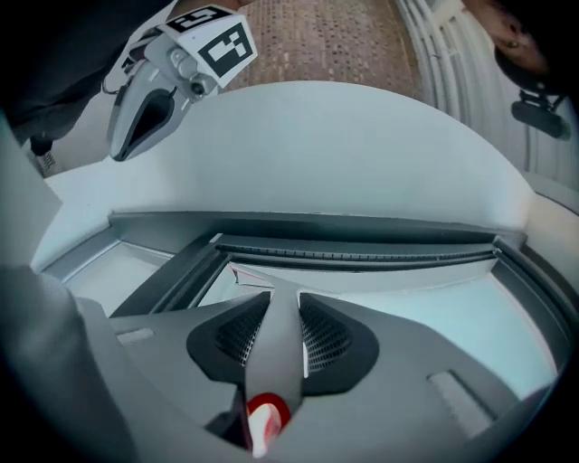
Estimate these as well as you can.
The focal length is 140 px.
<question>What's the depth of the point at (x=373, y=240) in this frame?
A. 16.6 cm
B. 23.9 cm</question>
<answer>B.</answer>
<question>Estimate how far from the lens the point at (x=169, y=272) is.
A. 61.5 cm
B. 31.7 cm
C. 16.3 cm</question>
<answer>C.</answer>
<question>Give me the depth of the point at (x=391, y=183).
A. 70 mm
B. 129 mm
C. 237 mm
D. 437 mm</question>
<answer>C.</answer>
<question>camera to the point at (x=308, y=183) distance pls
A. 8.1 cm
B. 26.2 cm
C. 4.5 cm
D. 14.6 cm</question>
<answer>B.</answer>
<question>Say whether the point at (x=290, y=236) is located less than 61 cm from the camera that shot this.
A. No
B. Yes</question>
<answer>B.</answer>
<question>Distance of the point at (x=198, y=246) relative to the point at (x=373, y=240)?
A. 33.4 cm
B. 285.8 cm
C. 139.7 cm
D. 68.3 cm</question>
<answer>A.</answer>
